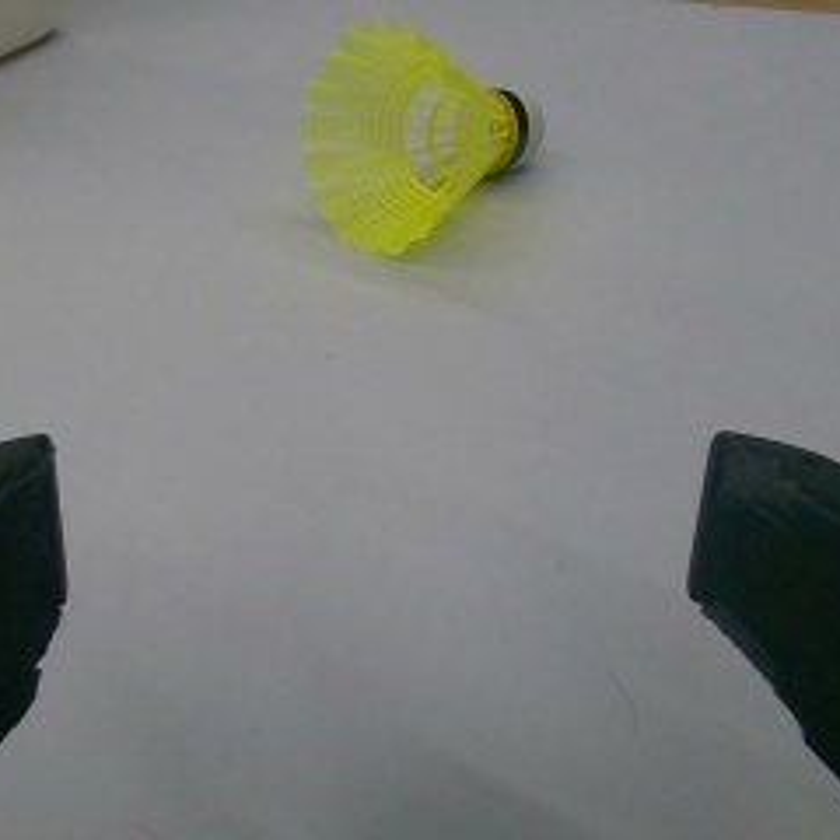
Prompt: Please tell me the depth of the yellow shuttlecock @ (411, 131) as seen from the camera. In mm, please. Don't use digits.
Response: two hundred fifty-six millimetres

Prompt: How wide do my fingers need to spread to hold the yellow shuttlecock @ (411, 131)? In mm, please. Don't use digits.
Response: sixty millimetres

